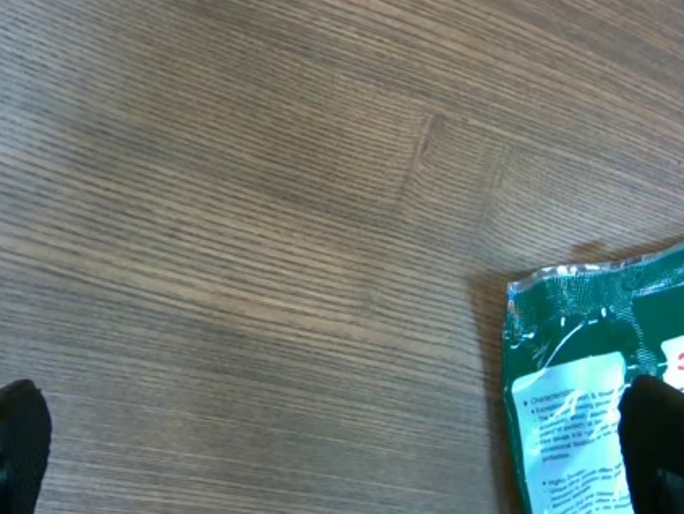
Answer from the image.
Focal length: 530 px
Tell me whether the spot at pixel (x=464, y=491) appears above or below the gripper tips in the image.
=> The spot at pixel (x=464, y=491) appears below the gripper tips in the image.
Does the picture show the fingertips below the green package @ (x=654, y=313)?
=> Yes.
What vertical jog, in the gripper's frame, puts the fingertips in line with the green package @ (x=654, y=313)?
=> The gripper should go 62 mm down.
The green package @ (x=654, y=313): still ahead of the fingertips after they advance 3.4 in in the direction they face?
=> yes
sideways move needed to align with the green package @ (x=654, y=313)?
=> Maybe 134 mm right.
